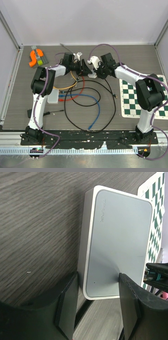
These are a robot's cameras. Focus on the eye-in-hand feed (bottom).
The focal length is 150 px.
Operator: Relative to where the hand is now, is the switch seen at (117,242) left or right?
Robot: right
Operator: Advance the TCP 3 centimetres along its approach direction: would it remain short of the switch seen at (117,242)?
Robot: no
